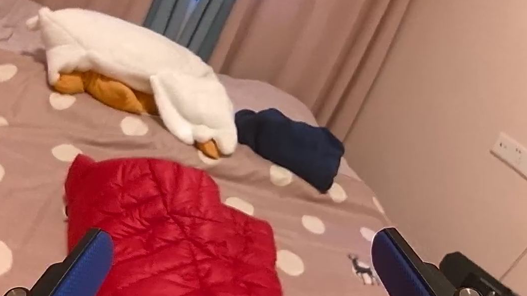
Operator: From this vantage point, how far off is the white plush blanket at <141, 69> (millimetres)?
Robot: 712 millimetres
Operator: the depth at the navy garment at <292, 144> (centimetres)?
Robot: 82.8 centimetres
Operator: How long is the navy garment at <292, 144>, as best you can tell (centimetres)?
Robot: 32.4 centimetres
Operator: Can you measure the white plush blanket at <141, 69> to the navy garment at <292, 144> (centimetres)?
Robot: 43.8 centimetres
